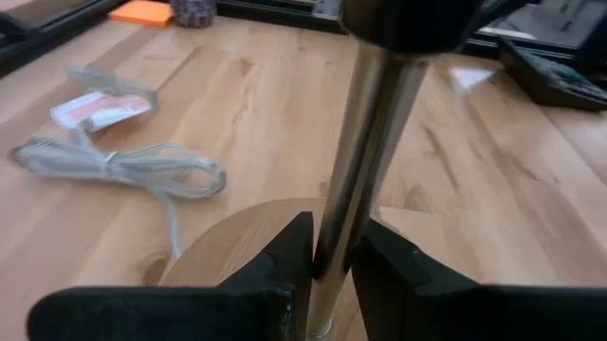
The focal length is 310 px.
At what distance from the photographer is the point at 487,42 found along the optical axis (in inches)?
18.06

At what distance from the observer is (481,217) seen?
0.24 meters

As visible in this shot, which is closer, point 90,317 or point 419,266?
point 90,317

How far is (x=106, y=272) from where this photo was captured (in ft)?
0.56

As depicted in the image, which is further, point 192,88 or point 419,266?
point 192,88

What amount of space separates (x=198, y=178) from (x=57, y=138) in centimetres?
12.1

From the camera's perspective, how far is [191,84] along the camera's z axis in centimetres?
31.2

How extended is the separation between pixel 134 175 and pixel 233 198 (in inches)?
2.75

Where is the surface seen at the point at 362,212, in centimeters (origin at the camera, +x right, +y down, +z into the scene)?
(1.3, 0.9, 7.1)

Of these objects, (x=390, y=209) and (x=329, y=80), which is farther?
(x=329, y=80)

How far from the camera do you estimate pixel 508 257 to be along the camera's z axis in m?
0.22

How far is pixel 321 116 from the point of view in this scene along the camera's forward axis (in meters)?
0.31

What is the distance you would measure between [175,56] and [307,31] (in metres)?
0.20

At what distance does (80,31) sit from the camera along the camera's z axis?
0.36m

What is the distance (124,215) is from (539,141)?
0.39m

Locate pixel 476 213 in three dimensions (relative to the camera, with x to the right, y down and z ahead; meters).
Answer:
(0.136, 0.032, 0.243)

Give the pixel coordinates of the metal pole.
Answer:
(331, 241)

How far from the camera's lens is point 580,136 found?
0.34 m
